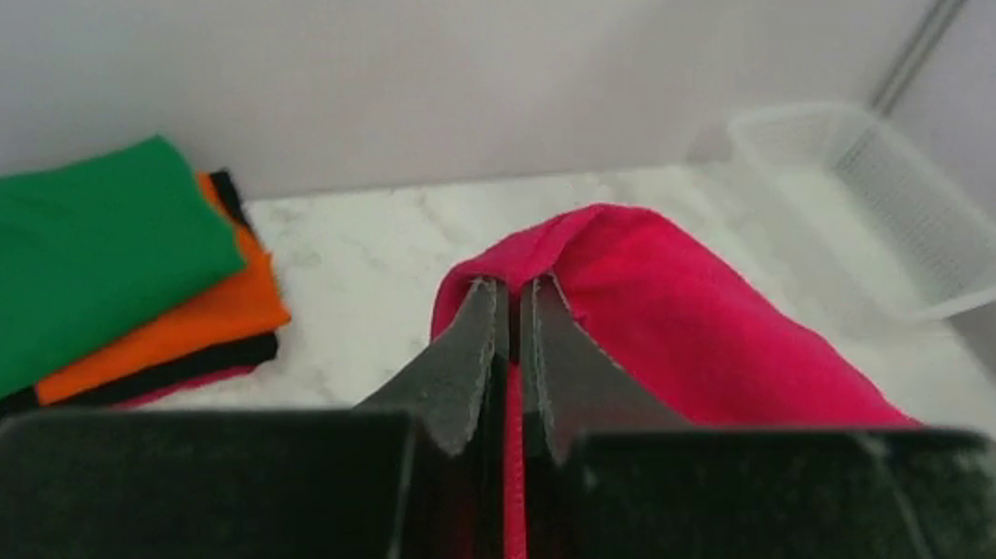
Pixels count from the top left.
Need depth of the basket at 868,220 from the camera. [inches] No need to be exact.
41 inches.
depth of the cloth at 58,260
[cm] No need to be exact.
59 centimetres.
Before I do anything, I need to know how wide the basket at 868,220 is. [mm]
352 millimetres.
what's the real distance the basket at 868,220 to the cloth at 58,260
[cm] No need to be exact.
98 centimetres.
